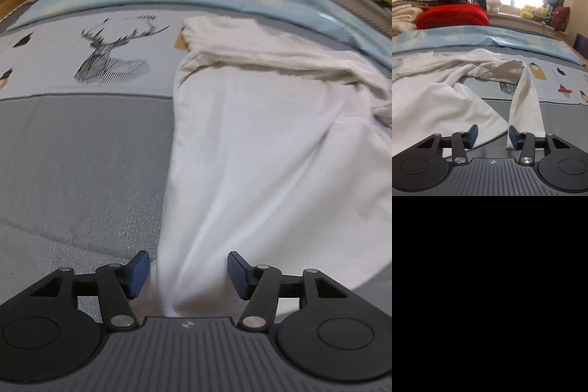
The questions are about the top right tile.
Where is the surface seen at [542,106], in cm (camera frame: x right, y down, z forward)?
(16.3, 2.4, 32.7)

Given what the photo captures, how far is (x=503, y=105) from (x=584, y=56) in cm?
128.4

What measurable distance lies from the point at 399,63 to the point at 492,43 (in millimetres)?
540

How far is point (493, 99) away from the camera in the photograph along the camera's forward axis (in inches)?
12.90

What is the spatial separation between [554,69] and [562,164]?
0.580 meters

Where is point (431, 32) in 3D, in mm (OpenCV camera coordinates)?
(-424, -482, 646)

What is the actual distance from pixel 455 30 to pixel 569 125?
2.700 ft

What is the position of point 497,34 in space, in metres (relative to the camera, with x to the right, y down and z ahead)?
(0.048, -0.436, 0.687)

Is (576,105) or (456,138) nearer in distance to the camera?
(456,138)

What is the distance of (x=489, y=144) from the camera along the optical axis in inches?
9.09

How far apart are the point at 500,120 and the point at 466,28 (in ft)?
2.260

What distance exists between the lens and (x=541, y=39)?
76.0 centimetres

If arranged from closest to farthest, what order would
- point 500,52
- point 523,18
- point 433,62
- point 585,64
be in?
point 433,62 < point 500,52 < point 585,64 < point 523,18

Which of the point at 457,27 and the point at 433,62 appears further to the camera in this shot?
the point at 457,27

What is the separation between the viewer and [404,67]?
0.413 metres

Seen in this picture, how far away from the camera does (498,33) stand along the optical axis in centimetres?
69.2

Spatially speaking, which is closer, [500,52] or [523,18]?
[500,52]

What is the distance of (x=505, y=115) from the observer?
0.290 meters

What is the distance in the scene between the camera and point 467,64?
1.320ft

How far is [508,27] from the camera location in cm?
104.2

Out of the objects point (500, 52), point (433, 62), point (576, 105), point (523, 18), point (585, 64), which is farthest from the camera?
point (523, 18)

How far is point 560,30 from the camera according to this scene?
101.8 cm

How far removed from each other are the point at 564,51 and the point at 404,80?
1.040 m
